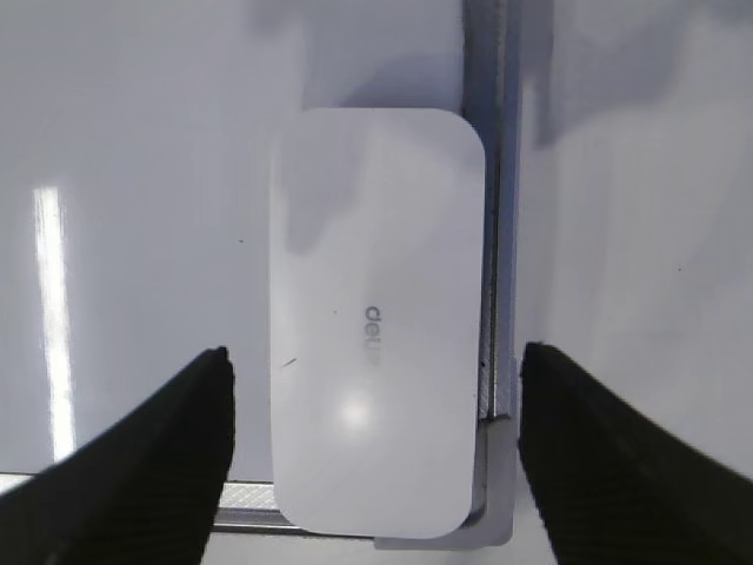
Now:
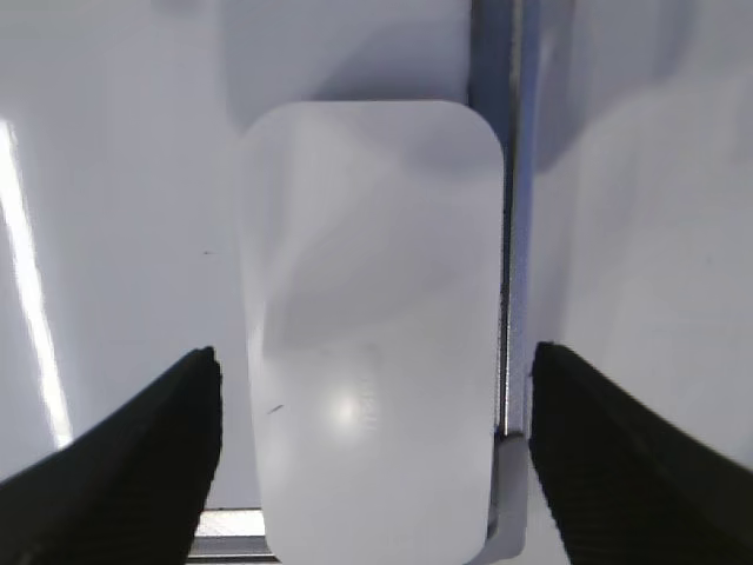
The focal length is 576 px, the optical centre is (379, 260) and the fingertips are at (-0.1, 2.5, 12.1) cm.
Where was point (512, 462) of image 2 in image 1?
[500, 443]
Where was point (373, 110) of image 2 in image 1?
[381, 115]
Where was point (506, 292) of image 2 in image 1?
[494, 286]
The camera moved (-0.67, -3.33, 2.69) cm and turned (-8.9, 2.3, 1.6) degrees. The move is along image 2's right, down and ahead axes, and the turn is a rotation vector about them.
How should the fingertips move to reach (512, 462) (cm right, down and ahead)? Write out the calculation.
In image 1: (500, 443)
Lens distortion: small
Without the rotation = (500, 443) rotated by (8.9, -2.3, -1.6) degrees = (476, 344)
Disparity in y = 344 - 462 = -118 px
Pixels from centre = 344 - 260 = 84 px
Depth = (focal length * move down - pixels from centre * move ahead) / disparity = (576 * (-3.33) - 84 * 2.69) / (-118) = (-1918.08 - 225.96) / (-118) = -2144.04 / (-118) = 18.2 cm
Right of the camera = (x - centre x) * depth / focal length = (512 - 379) * 18.2 / 576 = 4.2 cm
Down from the camera = (y - centre y) * depth / focal length = (462 - 260) * 18.2 / 576 = 6.4 cm
Offset = (right, down, depth) - fingertips = (4.2, 6.4, 18.2) - (-0.1, 2.5, 12.1) = (4.3, 3.9, 6.1) cm
Between the fingers? no
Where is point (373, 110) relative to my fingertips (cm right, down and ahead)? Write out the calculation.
In image 1: (381, 115)
Lens distortion: small
Without the rotation = (381, 115) rotated by (8.9, -2.3, -1.6) degrees = (352, 15)
Disparity in y = 15 - 110 = -95 px
Pixels from centre = 15 - 260 = -245 px
Depth = (focal length * move down - pixels from centre * move ahead) / disparity = (576 * (-3.33) - (-245) * 2.69) / (-95) = (-1918.08 - (-659.05)) / (-95) = -1259.03 / (-95) = 13.3 cm
Right of the camera = (x - centre x) * depth / focal length = (373 - 379) * 13.3 / 576 = -0.1 cm
Down from the camera = (y - centre y) * depth / focal length = (110 - 260) * 13.3 / 576 = -3.5 cm
Offset = (right, down, depth) - fingertips = (-0.1, -3.5, 13.3) - (-0.1, 2.5, 12.1) = (0.0, -6.0, 1.2) cm
Between the fingers? no
